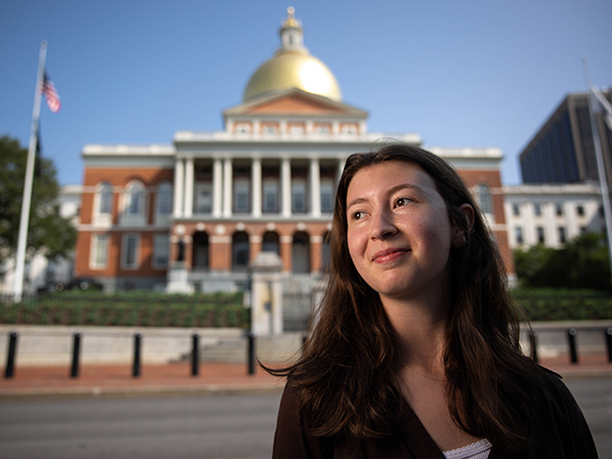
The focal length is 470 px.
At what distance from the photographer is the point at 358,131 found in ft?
156

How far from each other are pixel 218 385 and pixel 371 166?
905 centimetres

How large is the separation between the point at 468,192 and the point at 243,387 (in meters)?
8.90

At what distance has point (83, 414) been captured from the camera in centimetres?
752

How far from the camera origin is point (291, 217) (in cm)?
4291

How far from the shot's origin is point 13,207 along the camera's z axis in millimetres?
32446

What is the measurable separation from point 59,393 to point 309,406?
937 centimetres

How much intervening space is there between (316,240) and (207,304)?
23.6m

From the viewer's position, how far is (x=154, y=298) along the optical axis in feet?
65.5

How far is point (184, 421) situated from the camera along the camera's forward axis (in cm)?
686

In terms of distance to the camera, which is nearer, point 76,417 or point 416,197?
point 416,197

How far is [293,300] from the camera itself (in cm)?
2077

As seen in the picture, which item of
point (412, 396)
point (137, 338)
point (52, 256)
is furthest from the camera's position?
point (52, 256)

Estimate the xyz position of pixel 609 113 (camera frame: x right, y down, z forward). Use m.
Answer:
(15.41, -5.88, 23.95)

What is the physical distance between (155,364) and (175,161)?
110 feet

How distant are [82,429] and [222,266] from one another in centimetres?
3504

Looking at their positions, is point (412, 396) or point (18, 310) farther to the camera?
point (18, 310)

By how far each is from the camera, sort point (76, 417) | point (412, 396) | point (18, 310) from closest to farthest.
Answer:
point (412, 396) < point (76, 417) < point (18, 310)

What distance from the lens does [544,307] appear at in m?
20.3

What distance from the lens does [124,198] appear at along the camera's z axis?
4594 centimetres

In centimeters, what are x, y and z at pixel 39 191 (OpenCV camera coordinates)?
(-1950, -279, 3466)

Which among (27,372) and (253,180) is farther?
(253,180)

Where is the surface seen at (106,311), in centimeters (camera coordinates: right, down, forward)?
(-716, 294, 1697)
